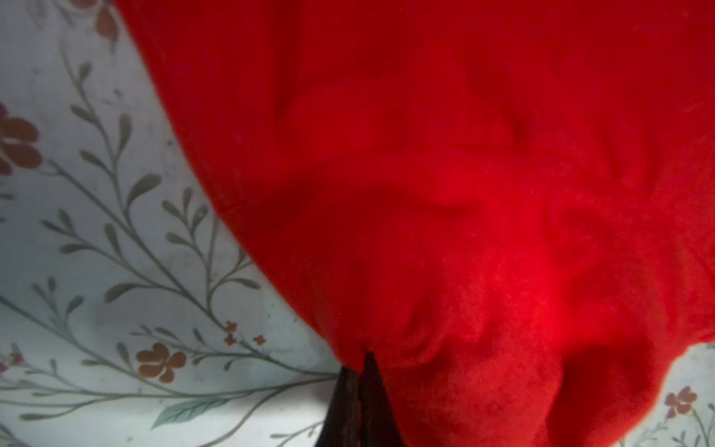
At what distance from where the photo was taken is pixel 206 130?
73 mm

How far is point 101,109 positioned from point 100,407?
0.324 feet

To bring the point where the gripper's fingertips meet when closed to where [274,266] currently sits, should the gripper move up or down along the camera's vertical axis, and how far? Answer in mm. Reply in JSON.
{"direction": "up", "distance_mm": 37}

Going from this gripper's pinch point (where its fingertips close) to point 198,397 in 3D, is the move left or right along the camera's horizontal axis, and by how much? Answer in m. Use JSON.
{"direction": "left", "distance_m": 0.060}

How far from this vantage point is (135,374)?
91 millimetres

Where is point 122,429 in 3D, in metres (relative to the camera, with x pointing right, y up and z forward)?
(-0.090, -0.074, 0.096)

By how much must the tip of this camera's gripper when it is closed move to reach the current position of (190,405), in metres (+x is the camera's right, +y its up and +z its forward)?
(-0.064, -0.015, 0.002)

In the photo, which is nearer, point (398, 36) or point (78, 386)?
point (398, 36)

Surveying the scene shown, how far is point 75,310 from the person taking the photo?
3.27 inches

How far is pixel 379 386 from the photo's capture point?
0.246 feet

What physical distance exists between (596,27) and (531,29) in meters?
0.018

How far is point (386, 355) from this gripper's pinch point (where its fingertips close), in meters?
0.013

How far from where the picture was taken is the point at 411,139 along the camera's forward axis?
73 mm

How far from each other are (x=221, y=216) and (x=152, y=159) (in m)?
0.024

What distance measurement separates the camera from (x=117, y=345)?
8.8cm

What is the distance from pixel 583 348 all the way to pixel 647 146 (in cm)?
6.8

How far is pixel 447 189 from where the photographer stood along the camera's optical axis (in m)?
0.077

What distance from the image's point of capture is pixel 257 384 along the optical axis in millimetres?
97

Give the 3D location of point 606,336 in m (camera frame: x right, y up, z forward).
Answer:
(0.090, -0.038, 0.090)

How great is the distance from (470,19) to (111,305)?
5.39 inches

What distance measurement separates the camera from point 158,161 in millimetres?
75

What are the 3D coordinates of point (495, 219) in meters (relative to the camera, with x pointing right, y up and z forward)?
(0.043, 0.001, 0.079)

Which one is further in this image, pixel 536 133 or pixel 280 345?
pixel 280 345

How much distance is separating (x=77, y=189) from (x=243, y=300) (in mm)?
57

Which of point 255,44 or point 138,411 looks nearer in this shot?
point 255,44
